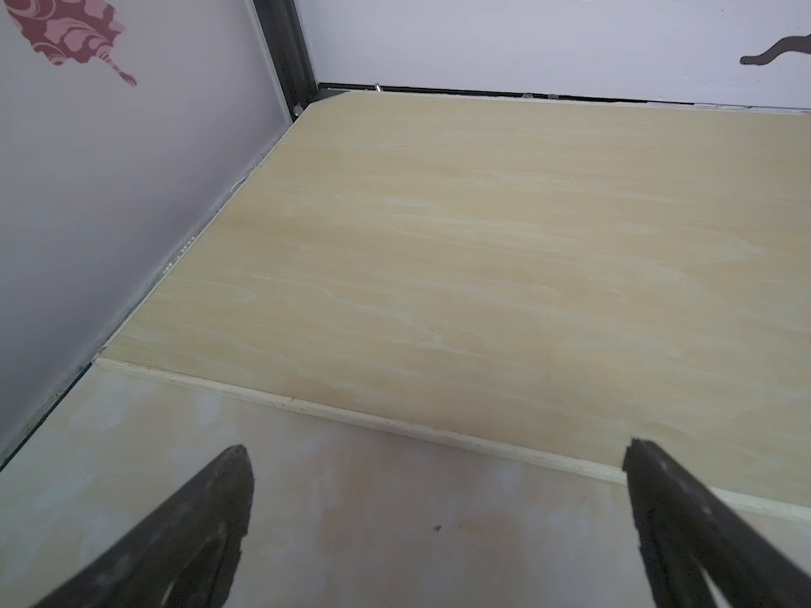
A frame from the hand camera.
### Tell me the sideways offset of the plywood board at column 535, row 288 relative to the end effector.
right: 0.06m

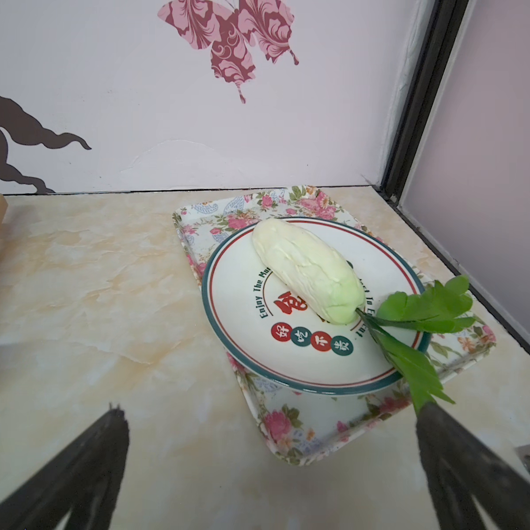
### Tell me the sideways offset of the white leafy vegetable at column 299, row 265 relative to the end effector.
right: 0.02m

